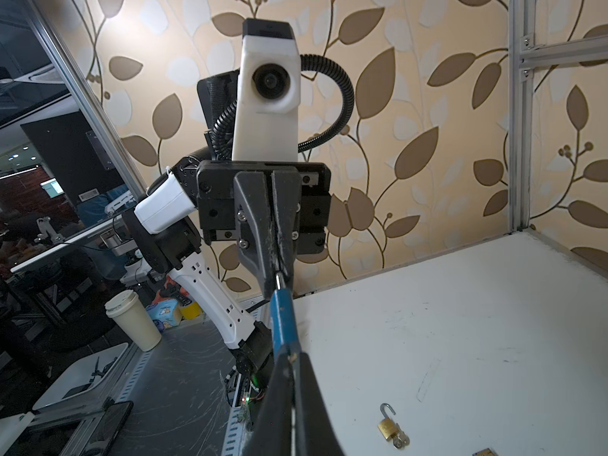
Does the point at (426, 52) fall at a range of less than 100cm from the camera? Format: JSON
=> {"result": true}
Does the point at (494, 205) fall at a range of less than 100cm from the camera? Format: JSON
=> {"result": true}
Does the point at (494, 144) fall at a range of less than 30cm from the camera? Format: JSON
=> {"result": false}
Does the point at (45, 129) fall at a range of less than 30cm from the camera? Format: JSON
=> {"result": false}
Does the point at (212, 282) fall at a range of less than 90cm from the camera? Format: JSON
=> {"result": true}
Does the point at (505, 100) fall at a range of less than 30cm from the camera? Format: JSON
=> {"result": false}
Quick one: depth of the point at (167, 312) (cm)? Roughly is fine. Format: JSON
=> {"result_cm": 88}
